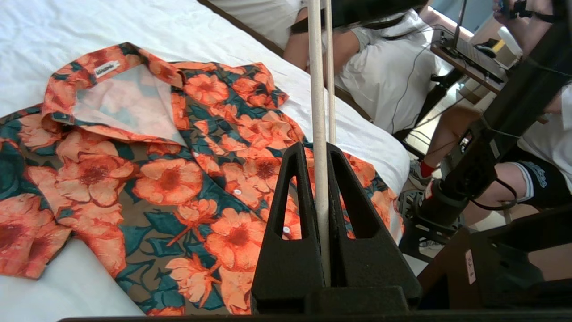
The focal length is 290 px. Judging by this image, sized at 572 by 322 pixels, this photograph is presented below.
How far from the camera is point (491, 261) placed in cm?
29.1

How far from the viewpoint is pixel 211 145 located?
0.551m

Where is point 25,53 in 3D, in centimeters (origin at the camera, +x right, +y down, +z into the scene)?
(-49.5, -21.0, 54.6)

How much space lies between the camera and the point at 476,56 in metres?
1.184

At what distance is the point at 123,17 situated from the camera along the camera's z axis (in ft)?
2.421

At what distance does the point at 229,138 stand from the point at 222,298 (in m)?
0.309

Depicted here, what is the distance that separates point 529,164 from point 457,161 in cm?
80.6

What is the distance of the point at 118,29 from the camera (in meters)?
0.696

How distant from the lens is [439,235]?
24.05 inches

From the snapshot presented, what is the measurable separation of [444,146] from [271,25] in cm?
111.5

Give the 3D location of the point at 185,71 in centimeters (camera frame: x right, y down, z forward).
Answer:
(-22.9, -21.4, 66.2)

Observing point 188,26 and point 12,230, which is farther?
point 188,26

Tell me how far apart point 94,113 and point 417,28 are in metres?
1.504

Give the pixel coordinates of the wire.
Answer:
[318, 111]

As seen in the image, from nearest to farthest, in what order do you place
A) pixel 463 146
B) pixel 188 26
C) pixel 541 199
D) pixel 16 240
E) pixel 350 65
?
pixel 16 240 < pixel 463 146 < pixel 188 26 < pixel 541 199 < pixel 350 65

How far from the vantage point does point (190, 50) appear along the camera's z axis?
0.739 metres

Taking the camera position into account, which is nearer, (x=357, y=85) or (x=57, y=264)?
(x=57, y=264)

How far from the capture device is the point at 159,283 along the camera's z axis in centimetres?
36.4
